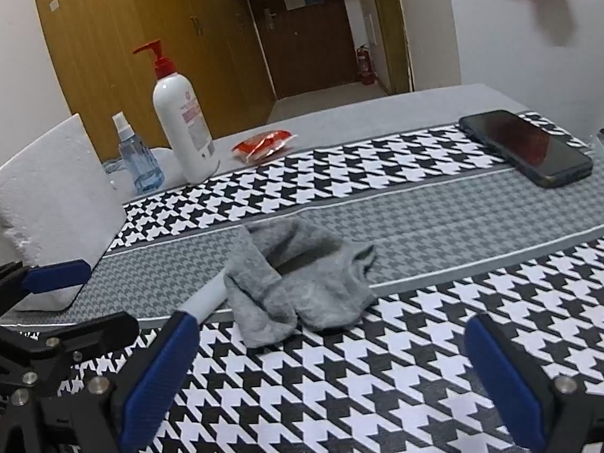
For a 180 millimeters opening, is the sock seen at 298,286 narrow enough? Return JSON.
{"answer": true}
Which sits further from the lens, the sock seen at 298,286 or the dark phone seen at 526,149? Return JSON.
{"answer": "dark phone"}
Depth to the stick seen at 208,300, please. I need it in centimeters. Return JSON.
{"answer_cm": 21.9}
